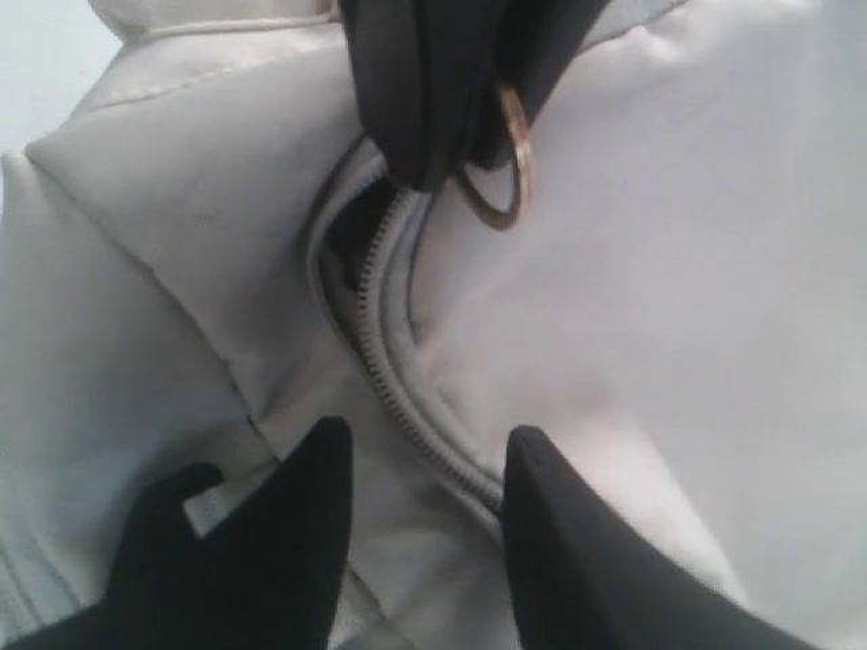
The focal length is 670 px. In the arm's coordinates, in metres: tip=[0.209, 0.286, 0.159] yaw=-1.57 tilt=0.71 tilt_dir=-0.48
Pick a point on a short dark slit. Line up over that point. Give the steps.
Short dark slit: pixel (351, 232)
Spot straight below the gripper: (395, 473)
Error right in the image ≈ -0.014 m
Error up in the image ≈ 0.046 m
Image right, in the arm's axes = (cos(yaw), sin(yaw)) = (cos(-1.57), sin(-1.57)) = (0.001, -1.000)
Image up, in the arm's axes = (-sin(yaw), cos(yaw)) = (1.000, 0.001)
Move = error right · image right + error up · image up = -0.014 · (0.001, -1.000) + 0.046 · (1.000, 0.001) = (0.046, 0.014) m
New position = tip + move = (0.209, 0.286) + (0.046, 0.014) = (0.255, 0.300) m
Distance to move = √(0.046² + 0.014²) = 0.048 m
Already lined up (within 0.02 m)? 0.048 ≥ 0.02, so no
